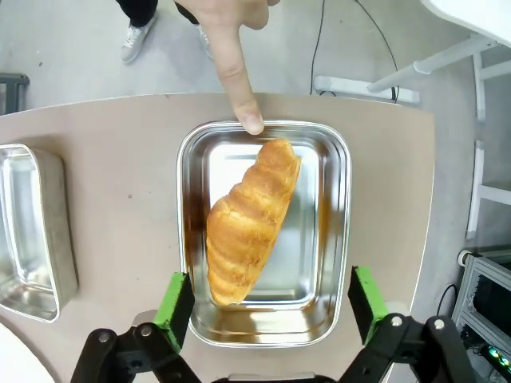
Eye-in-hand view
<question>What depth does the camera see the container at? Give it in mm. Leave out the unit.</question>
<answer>229</answer>
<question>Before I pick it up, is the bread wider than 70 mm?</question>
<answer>Nope</answer>
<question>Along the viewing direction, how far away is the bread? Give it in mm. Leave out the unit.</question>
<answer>193</answer>
